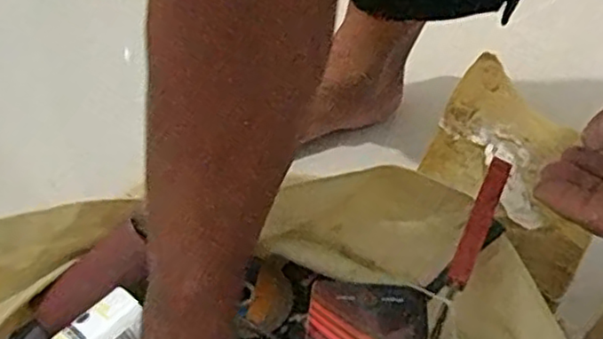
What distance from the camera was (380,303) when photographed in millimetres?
431

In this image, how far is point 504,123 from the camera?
0.52 meters

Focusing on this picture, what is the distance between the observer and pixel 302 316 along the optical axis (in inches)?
18.49

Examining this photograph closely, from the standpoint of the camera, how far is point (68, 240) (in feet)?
1.50

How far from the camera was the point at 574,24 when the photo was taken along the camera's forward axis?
59.25 inches

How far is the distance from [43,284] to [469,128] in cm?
34.6

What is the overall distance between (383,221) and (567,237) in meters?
0.13

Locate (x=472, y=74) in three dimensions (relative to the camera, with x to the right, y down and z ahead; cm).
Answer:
(14.2, -7.8, 55.1)

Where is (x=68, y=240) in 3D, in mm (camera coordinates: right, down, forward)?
(-168, 52, 456)

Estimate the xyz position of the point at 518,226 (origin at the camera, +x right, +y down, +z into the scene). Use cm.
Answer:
(16.5, 4.4, 50.3)

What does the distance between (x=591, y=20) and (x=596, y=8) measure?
28 mm

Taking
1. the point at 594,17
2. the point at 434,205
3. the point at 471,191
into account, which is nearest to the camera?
the point at 434,205

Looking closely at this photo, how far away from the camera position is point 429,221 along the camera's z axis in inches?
19.25

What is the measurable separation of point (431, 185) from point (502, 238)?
6.0cm

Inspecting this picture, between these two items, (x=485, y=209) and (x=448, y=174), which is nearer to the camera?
(x=485, y=209)

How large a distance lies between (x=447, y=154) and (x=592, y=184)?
0.19m

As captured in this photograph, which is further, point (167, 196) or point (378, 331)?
point (378, 331)

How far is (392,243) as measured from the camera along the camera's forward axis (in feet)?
1.64

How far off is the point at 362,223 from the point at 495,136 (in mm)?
128

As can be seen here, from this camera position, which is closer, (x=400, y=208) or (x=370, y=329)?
(x=370, y=329)

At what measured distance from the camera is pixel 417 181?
46.3cm

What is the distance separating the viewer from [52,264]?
18.19 inches

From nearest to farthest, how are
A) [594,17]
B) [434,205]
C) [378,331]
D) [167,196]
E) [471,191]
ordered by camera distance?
1. [167,196]
2. [378,331]
3. [434,205]
4. [471,191]
5. [594,17]
